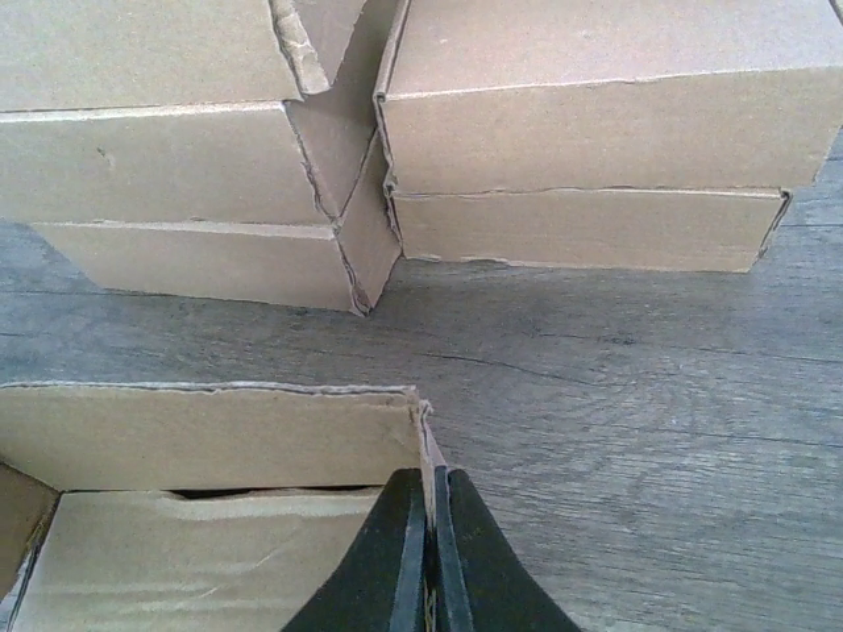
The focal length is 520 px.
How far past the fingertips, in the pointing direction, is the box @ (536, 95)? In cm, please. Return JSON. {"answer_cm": 15}
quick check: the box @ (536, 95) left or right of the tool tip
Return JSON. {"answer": "right"}
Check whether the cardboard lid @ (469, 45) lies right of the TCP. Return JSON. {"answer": true}
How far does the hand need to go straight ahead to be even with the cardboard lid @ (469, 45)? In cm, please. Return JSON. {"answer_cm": 18}
